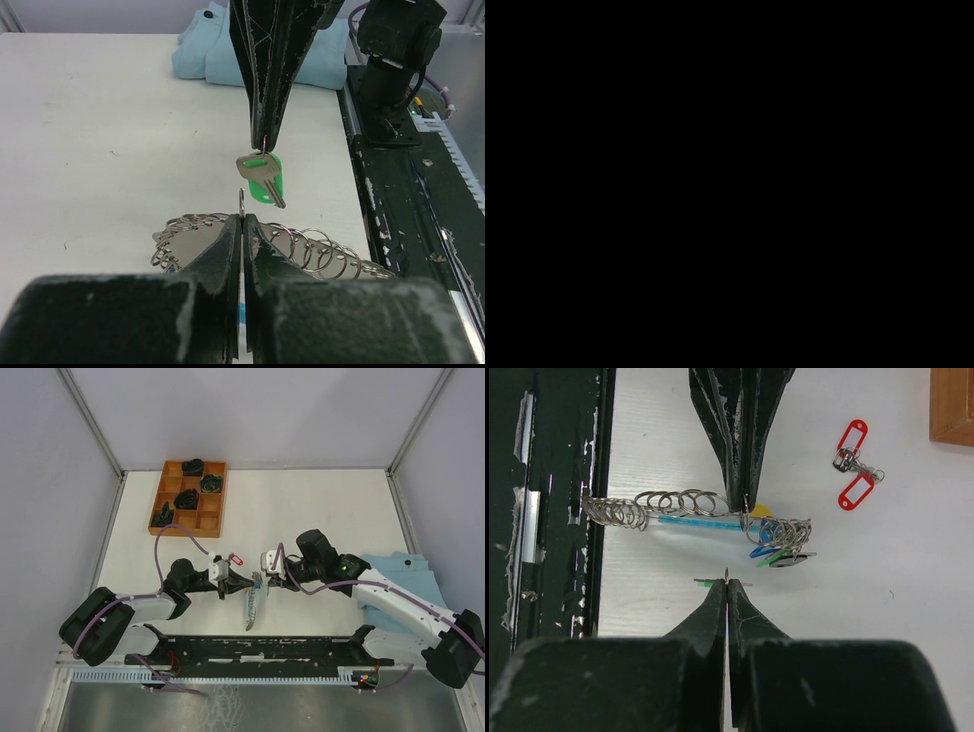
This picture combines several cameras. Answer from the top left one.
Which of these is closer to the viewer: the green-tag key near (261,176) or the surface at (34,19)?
Pretty sure it's the green-tag key near (261,176).

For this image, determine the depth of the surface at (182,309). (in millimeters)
The depth is 31 millimeters.

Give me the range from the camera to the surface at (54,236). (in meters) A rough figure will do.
Estimated at 0.31 meters.

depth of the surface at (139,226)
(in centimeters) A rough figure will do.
Maybe 31 centimeters.

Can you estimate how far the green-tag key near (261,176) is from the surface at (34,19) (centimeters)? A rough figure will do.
It's about 80 centimeters.

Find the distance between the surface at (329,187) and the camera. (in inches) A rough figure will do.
14 inches from the camera.

